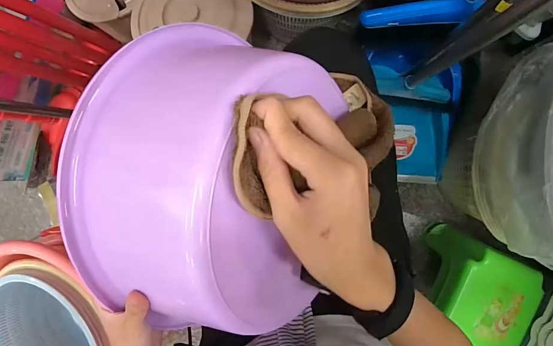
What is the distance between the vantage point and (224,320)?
25.1 centimetres

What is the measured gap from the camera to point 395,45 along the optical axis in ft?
2.634

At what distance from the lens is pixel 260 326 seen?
28.6 cm

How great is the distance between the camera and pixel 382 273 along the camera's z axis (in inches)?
9.57

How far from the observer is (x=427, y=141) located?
0.803m

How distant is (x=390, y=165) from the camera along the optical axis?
0.481m

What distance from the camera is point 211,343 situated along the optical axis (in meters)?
0.450

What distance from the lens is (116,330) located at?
0.957 feet

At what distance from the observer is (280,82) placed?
0.261 meters
